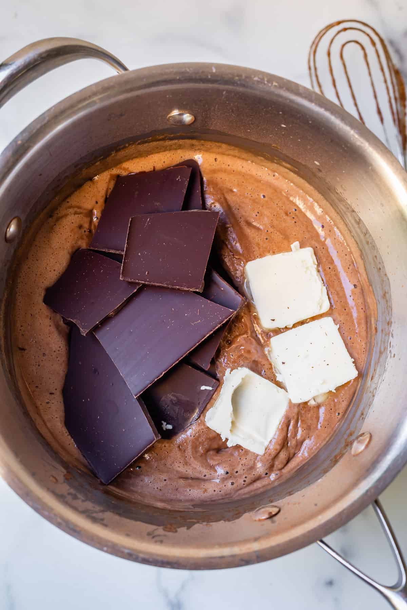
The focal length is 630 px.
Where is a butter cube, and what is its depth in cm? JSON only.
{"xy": [311, 360], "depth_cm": 30.7}
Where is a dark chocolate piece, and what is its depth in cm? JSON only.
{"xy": [102, 410], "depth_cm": 30.1}
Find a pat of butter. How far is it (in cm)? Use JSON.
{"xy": [287, 287], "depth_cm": 31.0}
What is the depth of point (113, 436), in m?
0.299
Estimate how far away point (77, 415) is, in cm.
30.4
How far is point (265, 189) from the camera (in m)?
0.328
